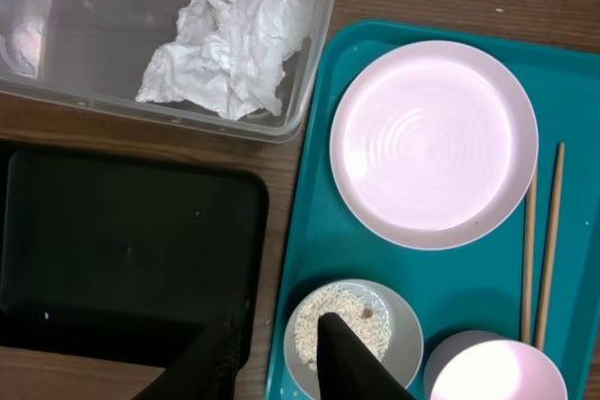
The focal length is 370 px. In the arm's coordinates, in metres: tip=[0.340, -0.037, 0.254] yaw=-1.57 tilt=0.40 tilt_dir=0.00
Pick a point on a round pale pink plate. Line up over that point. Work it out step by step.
Round pale pink plate: at (434, 132)
Going straight down, the gripper lands at: (278, 219)
Error right in the image ≈ 0.144 m
Error up in the image ≈ 0.084 m
Image right, in the arm's axes = (cos(yaw), sin(yaw)) = (cos(-1.57), sin(-1.57)) = (0.001, -1.000)
Image up, in the arm's axes = (-sin(yaw), cos(yaw)) = (1.000, 0.001)
Move = error right · image right + error up · image up = 0.144 · (0.001, -1.000) + 0.084 · (1.000, 0.001) = (0.084, -0.144) m
New position = tip + move = (0.340, -0.037) + (0.084, -0.144) = (0.424, -0.181) m
Length of the move = √(0.084² + (-0.144)²) = 0.167 m
Lined up before the move (within 0.02 m)? 0.167 ≥ 0.02, so no
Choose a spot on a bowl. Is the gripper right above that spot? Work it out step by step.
Bowl: at (402, 358)
Going straight down, the gripper lands at: (278, 219)
Error right in the image ≈ 0.116 m
Error up in the image ≈ -0.124 m
Image right, in the arm's axes = (cos(yaw), sin(yaw)) = (cos(-1.57), sin(-1.57)) = (0.001, -1.000)
Image up, in the arm's axes = (-sin(yaw), cos(yaw)) = (1.000, 0.001)
Move = error right · image right + error up · image up = 0.116 · (0.001, -1.000) + (-0.124) · (1.000, 0.001) = (-0.124, -0.116) m
New position = tip + move = (0.340, -0.037) + (-0.124, -0.116) = (0.216, -0.153) m
Length of the move = √((-0.124)² + (-0.116)²) = 0.170 m
Lined up (within 0.02 m)? 0.170 ≥ 0.02, so no
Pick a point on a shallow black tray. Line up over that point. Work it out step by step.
Shallow black tray: at (110, 244)
Going straight down, the gripper lands at: (278, 219)
Error right in the image ≈ -0.163 m
Error up in the image ≈ -0.027 m
Image right, in the arm's axes = (cos(yaw), sin(yaw)) = (cos(-1.57), sin(-1.57)) = (0.001, -1.000)
Image up, in the arm's axes = (-sin(yaw), cos(yaw)) = (1.000, 0.001)
Move = error right · image right + error up · image up = -0.163 · (0.001, -1.000) + (-0.027) · (1.000, 0.001) = (-0.027, 0.163) m
New position = tip + move = (0.340, -0.037) + (-0.027, 0.163) = (0.313, 0.126) m
Length of the move = √((-0.027)² + 0.163²) = 0.165 m
Lined up before the move (within 0.02 m)? 0.165 ≥ 0.02, so no
